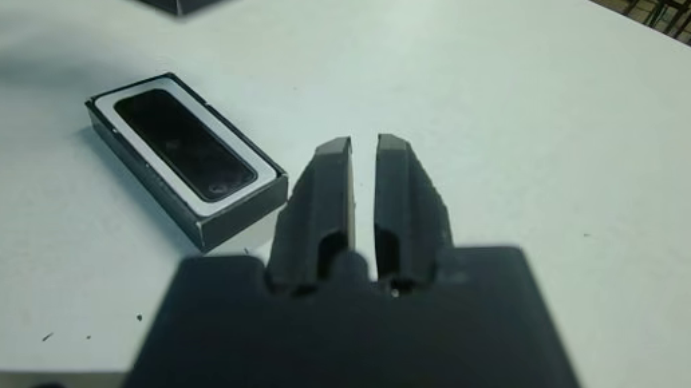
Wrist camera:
Please work out how wide the black box located at (197, 165) is. [centimetres] Number only.
=> 5.2
Camera distance of the black box located at (197, 165)? [centimetres] Number only.
=> 19.0
